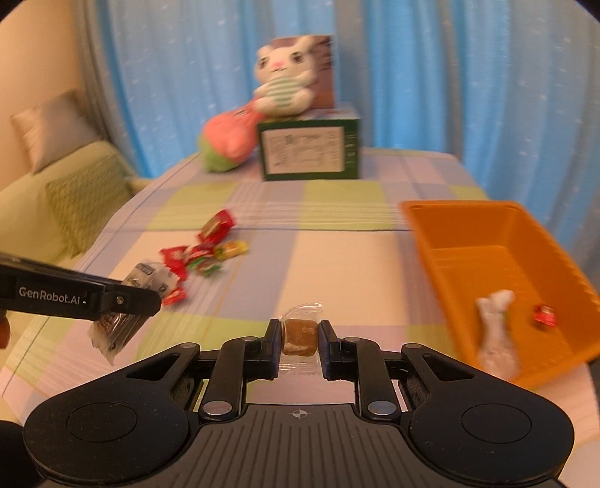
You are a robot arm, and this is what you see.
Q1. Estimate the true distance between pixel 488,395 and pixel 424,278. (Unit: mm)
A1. roughly 299 mm

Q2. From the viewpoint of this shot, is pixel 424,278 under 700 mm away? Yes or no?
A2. Yes.

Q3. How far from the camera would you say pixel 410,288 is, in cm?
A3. Maybe 32.0 cm.

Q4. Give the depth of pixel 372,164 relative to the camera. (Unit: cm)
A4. The depth is 61.1 cm.

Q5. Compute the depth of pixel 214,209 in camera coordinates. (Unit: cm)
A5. It's 50.5 cm away.

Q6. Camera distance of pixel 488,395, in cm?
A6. Roughly 5.2 cm.

